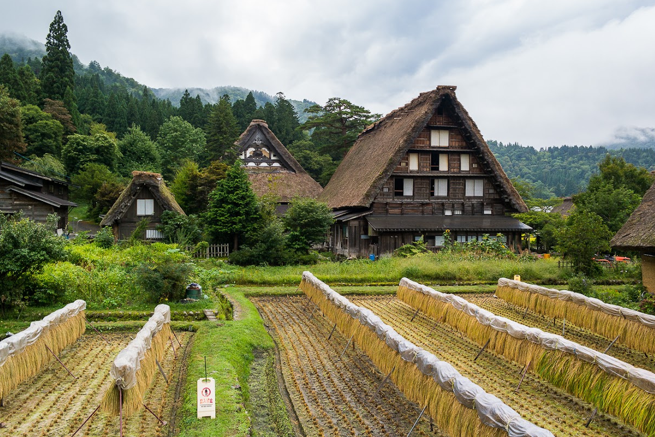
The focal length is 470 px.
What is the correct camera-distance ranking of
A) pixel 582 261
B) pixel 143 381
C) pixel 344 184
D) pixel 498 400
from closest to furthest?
pixel 498 400, pixel 143 381, pixel 582 261, pixel 344 184

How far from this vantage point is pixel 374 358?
30.0 feet

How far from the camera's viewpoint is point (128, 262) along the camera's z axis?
55.9 ft

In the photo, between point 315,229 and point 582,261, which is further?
point 315,229

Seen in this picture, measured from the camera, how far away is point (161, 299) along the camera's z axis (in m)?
14.3

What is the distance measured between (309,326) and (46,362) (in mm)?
6120

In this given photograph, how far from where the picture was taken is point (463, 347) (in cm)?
1066

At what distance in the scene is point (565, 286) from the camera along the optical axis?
19428mm

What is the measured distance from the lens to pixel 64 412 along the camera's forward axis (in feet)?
23.1

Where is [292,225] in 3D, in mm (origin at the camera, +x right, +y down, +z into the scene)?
(-1804, 376, 24521)

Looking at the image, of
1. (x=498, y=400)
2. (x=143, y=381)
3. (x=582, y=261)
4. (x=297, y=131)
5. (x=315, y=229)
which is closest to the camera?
(x=498, y=400)

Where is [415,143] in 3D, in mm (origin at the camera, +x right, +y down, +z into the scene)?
(5088, -4379, 27797)

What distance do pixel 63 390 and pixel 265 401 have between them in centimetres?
347

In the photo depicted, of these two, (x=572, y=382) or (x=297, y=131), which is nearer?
(x=572, y=382)

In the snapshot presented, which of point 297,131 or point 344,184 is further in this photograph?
point 297,131

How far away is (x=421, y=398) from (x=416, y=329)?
5.19 metres

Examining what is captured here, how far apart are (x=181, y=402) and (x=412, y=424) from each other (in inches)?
143

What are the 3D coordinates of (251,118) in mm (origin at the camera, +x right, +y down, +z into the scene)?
(-9413, -12365, 58115)

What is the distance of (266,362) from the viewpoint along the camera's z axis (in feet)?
31.3

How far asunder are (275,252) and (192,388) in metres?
15.0

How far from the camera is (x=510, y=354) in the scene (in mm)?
9455

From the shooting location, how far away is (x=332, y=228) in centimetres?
3146

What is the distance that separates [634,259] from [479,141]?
9.83m
